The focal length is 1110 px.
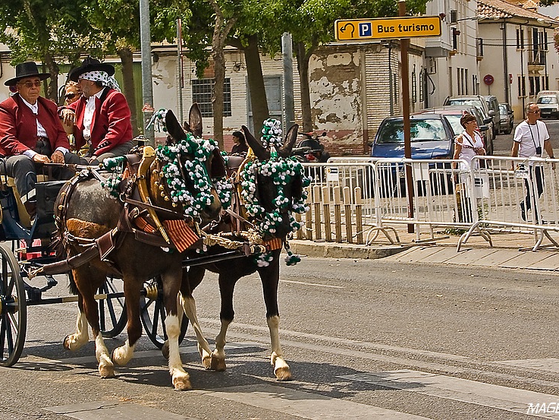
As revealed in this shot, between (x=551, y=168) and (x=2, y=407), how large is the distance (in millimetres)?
8965

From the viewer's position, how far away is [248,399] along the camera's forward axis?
713cm

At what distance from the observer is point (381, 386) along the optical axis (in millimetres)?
7453

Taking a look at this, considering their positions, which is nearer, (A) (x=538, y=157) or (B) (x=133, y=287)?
(B) (x=133, y=287)

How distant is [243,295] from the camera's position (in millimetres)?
12056

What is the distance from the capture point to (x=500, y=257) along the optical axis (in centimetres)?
1456

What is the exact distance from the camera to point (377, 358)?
8515 mm

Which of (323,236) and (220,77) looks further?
(220,77)

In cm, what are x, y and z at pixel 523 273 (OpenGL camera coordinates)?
(296, -76, -1353)

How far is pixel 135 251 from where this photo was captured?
296 inches

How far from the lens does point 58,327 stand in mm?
10349

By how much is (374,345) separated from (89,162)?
2761 millimetres

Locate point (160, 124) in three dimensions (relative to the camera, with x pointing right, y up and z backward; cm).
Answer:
(-80, 57, -736)

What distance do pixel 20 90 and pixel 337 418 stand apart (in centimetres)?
437

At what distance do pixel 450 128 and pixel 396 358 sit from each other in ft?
61.1

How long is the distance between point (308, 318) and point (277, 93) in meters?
33.1

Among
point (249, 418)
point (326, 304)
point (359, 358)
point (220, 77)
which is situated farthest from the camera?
point (220, 77)

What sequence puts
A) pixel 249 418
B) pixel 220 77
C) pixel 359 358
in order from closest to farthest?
1. pixel 249 418
2. pixel 359 358
3. pixel 220 77

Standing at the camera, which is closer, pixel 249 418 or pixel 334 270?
pixel 249 418

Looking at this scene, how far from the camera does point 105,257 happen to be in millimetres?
7674

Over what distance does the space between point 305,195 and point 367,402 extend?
1475 millimetres

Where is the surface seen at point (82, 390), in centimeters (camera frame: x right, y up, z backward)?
(-136, -124, -758)

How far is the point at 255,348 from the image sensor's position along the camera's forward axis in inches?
356
